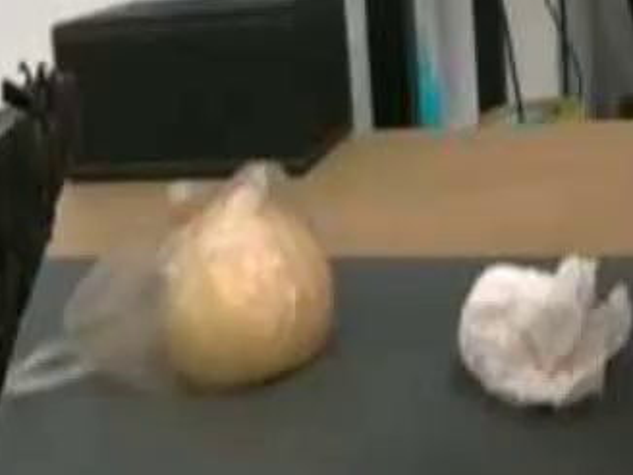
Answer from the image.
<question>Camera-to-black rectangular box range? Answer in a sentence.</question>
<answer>The picture puts the black rectangular box at a depth of 66.9 cm.</answer>
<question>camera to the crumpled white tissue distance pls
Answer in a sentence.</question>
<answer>The distance from the camera to the crumpled white tissue is 34.8 cm.</answer>
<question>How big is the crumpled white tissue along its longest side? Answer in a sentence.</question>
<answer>The physical length of the crumpled white tissue comes to roughly 6.9 cm.</answer>
